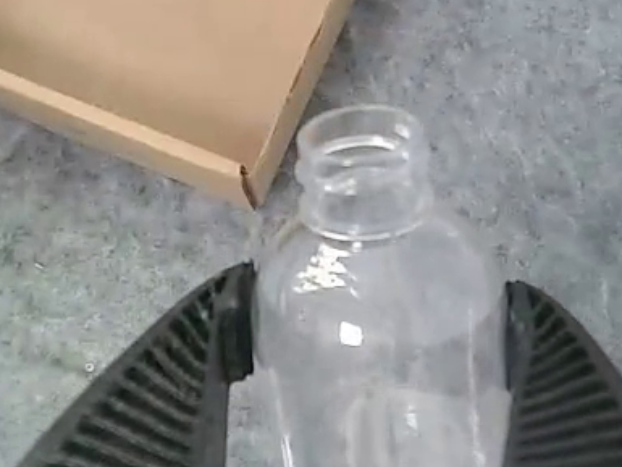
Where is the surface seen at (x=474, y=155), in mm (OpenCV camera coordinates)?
(62, -29, 272)

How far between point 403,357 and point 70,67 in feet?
0.661

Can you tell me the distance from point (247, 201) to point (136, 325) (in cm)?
5.9

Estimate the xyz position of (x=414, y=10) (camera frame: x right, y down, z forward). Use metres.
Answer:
(0.041, -0.089, 0.284)

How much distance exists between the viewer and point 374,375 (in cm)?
13.4

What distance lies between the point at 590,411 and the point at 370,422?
50mm

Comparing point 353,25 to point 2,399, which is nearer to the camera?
point 2,399

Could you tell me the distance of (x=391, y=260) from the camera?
5.20 inches

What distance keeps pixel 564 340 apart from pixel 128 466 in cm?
6.7

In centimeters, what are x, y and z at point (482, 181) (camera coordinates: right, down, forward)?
(6.5, -1.9, 27.0)

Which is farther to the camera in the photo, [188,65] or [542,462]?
[188,65]

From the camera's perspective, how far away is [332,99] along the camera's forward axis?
0.910 ft

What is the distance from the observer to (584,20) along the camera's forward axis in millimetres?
283

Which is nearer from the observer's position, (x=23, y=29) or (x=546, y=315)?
(x=546, y=315)

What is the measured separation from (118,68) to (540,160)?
164mm

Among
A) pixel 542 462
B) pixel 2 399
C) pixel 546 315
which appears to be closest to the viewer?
pixel 542 462

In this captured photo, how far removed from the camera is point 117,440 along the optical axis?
96mm

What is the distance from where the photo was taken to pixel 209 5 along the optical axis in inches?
11.16

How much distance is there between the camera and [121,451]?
0.094m

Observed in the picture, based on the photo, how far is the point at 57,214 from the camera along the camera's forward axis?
0.885 feet

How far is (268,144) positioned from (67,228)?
0.086 meters

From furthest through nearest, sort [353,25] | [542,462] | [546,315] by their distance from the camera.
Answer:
[353,25], [546,315], [542,462]

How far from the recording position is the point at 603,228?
266 millimetres
